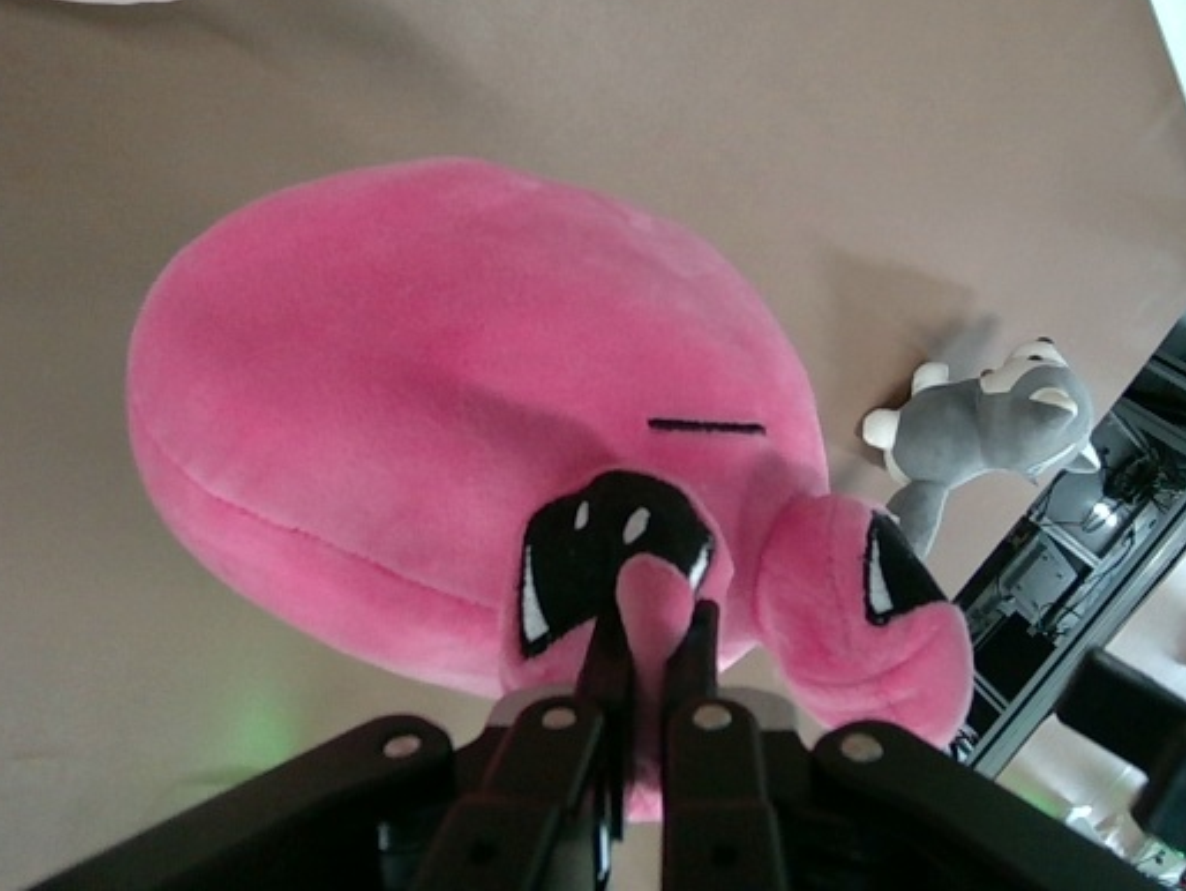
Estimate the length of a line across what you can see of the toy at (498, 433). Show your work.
True size ≈ 19.5 cm
Edges: (181, 254), (969, 699)
Apparent size = √((969 - 181)² + (699 - 254)²) = 905 px
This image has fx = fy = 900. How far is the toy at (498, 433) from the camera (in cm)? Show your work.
Depth = focal length · true size / apparent size = 900 · 19.5 / 905 = 19.4 cm
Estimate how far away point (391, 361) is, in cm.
19.4
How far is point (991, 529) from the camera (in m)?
1.132
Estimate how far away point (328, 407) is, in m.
0.190
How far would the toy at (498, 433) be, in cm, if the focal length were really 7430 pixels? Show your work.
Depth = focal length · true size / apparent size = 7430 · 19.5 / 905 = 160.1 cm
